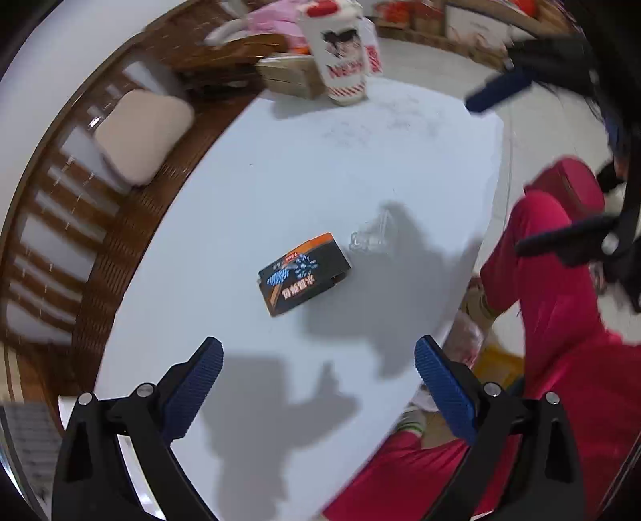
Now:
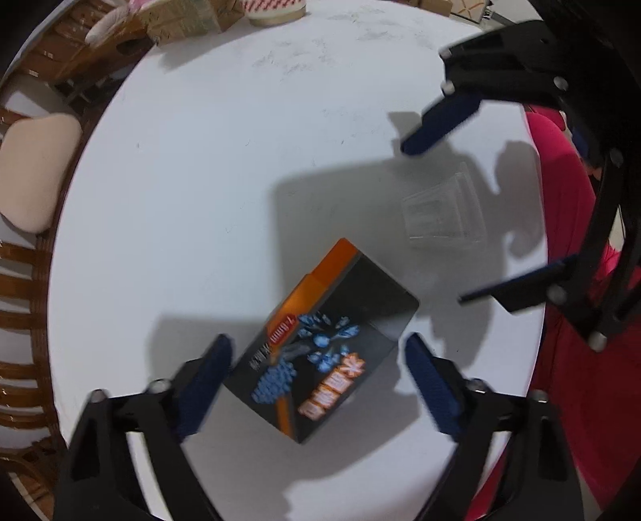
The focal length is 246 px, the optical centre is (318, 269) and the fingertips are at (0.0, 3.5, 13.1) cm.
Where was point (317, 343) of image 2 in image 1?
[301, 266]
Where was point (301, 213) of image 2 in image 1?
[317, 222]
